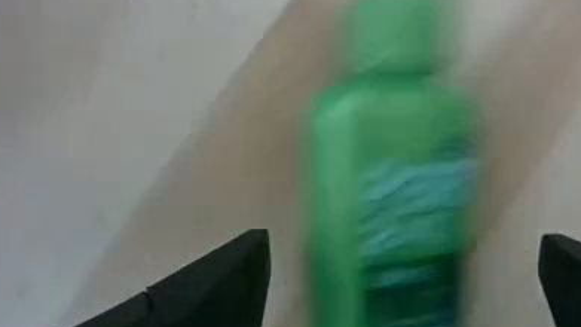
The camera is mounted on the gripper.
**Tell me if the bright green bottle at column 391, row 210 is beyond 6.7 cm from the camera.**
yes

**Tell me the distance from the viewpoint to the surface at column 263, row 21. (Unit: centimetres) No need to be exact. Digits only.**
10

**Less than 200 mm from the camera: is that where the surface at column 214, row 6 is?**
yes

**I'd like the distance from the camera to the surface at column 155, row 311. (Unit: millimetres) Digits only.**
71

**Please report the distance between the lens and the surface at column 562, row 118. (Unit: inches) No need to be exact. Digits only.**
4

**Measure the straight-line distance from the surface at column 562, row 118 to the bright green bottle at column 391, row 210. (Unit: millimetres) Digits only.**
51

